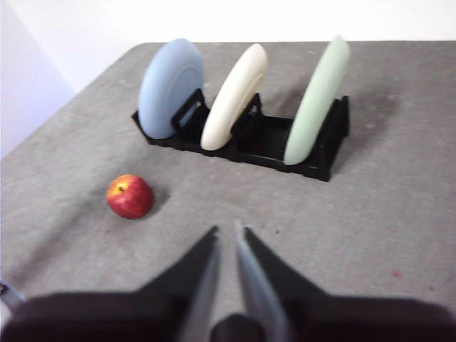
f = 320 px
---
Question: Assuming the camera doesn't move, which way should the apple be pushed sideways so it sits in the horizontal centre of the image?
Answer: right

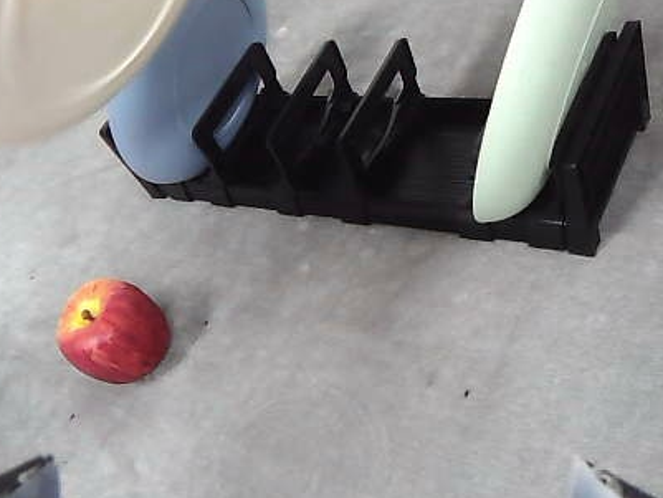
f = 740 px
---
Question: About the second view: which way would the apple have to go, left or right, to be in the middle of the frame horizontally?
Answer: right

